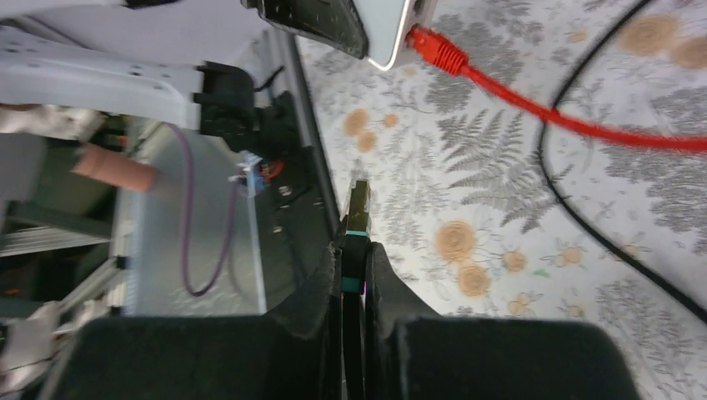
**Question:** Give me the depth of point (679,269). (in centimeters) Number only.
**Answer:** 24.4

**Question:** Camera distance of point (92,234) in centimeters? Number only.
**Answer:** 210.9

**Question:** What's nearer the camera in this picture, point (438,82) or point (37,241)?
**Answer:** point (438,82)

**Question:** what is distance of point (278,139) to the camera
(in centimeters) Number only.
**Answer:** 50.3

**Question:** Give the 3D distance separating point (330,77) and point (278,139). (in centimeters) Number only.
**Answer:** 12.6

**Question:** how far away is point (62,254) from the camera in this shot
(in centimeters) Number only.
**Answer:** 229.6

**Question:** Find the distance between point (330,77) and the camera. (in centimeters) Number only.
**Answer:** 53.8

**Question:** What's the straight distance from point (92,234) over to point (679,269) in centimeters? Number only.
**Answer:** 258.1

